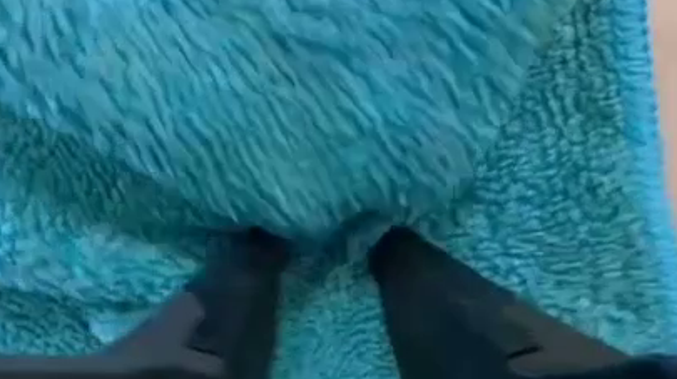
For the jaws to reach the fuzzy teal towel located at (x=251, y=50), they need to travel 2 centimeters to the left, 4 centimeters up and 0 centimeters forward.
